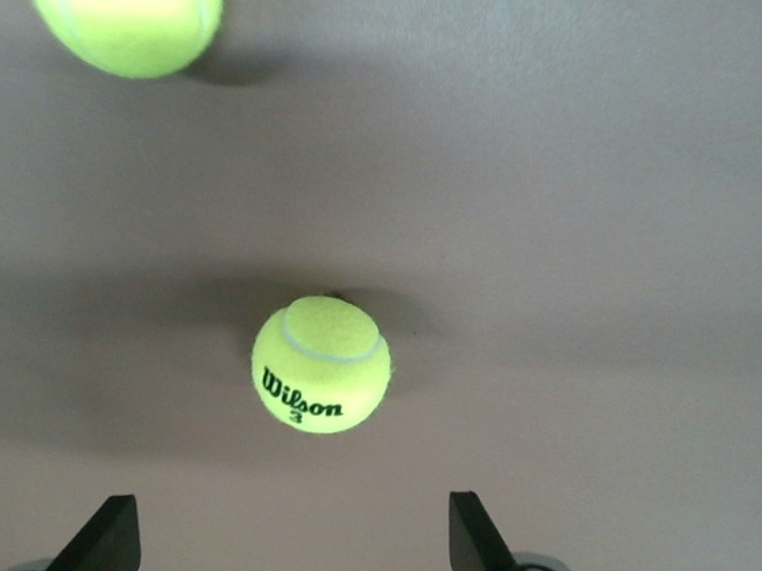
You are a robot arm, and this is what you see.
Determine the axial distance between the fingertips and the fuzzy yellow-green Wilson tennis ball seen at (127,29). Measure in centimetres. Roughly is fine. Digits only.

3

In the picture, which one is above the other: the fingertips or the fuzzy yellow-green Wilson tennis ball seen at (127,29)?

the fuzzy yellow-green Wilson tennis ball seen at (127,29)

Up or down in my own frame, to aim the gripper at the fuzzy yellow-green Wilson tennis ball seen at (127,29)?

up

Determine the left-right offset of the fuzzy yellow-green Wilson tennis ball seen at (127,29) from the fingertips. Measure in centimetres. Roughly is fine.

left: 6

